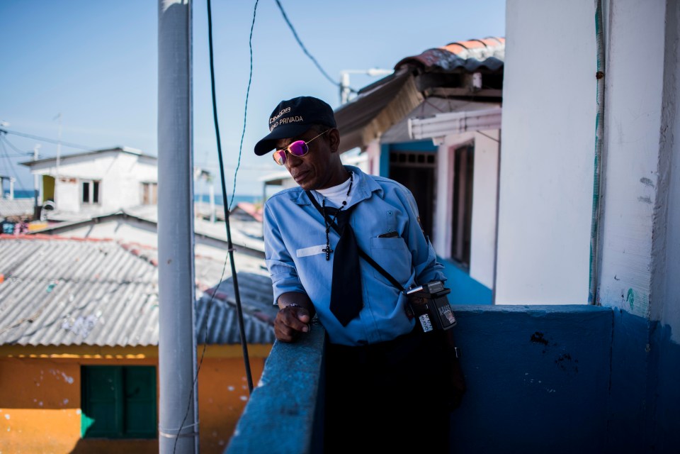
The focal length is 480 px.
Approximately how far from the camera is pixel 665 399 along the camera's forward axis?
1989mm

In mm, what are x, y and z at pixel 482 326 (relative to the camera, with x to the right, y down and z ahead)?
(664, 465, 2262)

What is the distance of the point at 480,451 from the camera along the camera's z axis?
7.50 feet

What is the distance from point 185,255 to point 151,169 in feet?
94.8

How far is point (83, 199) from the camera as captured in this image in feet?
90.3

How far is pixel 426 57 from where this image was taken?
441 cm

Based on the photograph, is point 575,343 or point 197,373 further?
point 197,373

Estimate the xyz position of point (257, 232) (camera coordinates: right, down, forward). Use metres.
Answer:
(-4.94, 0.32, 28.97)

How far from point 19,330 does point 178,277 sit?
21.9ft

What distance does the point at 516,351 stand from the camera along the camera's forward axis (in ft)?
7.44

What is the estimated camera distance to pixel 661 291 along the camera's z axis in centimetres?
198

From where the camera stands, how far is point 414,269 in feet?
6.77

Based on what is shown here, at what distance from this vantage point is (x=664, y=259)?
1.96m

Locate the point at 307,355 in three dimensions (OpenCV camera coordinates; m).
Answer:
(-0.11, 0.43, 1.64)

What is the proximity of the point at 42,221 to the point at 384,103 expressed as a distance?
1012 inches

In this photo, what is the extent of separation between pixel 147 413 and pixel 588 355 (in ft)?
27.9

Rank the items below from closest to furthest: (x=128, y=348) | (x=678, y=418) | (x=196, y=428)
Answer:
(x=678, y=418)
(x=196, y=428)
(x=128, y=348)

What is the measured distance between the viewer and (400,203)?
6.68ft

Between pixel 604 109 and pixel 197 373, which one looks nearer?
pixel 604 109

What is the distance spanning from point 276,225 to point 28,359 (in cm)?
856

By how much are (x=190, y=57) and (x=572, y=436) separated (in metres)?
2.82

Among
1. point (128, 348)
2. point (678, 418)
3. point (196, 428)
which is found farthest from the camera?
point (128, 348)
